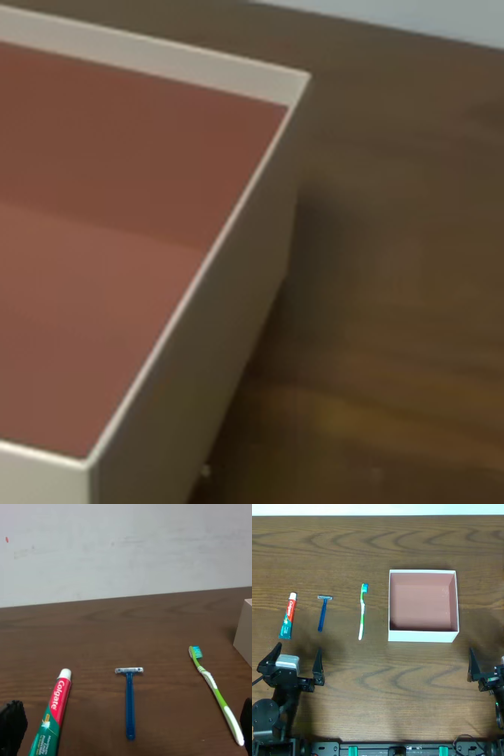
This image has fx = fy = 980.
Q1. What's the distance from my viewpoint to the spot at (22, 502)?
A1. Approx. 21.4 cm

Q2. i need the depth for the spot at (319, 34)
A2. Approx. 58.4 cm

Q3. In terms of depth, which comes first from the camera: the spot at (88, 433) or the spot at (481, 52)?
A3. The spot at (88, 433)

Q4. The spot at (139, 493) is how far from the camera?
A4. Approx. 24.8 cm

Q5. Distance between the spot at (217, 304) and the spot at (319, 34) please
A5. Approx. 33.7 cm

